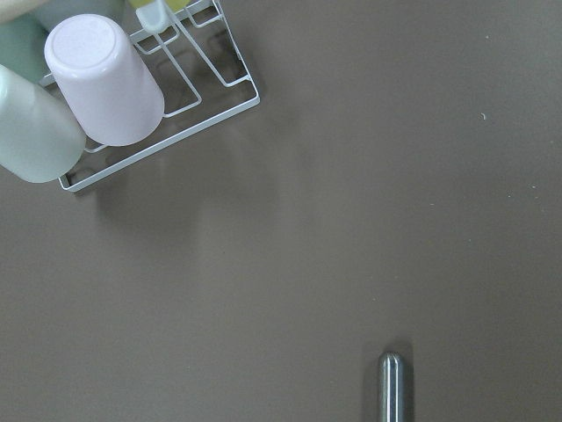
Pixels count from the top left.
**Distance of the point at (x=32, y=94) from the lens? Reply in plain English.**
310 millimeters or so.

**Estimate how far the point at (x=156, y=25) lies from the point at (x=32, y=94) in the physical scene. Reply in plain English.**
114 millimeters or so.

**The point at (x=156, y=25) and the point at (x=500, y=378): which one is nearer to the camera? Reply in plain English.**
Looks like the point at (x=156, y=25).

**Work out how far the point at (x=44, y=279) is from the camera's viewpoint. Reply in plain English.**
Close to 428 millimeters.

